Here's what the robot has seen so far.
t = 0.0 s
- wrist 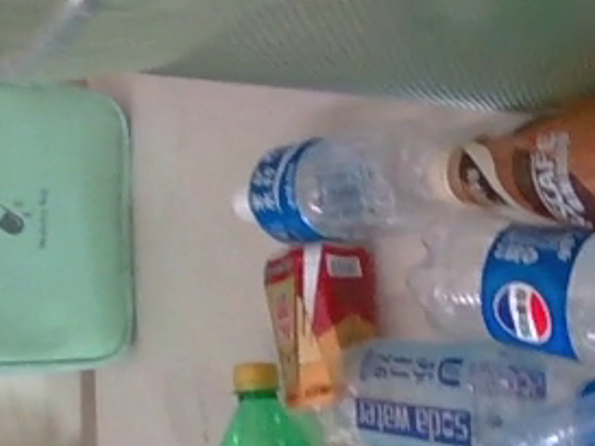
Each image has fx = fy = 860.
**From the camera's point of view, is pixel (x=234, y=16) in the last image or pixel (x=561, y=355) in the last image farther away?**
pixel (x=561, y=355) in the last image

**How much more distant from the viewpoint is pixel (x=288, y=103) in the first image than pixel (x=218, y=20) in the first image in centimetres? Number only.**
36.8

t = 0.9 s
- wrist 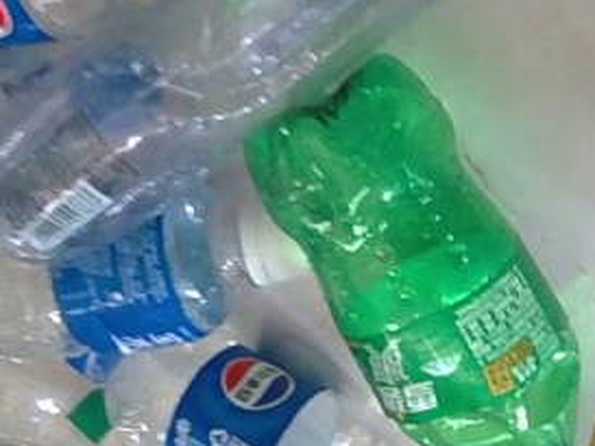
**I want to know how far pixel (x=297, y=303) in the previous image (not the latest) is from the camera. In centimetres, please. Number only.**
50.1

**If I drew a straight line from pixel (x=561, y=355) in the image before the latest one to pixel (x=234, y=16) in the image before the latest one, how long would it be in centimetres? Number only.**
22.0

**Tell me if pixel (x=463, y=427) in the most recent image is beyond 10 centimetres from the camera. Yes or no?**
Yes.

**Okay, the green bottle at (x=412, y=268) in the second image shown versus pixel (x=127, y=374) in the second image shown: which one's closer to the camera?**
green bottle at (x=412, y=268) in the second image shown

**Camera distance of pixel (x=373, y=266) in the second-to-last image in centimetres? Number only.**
52.6

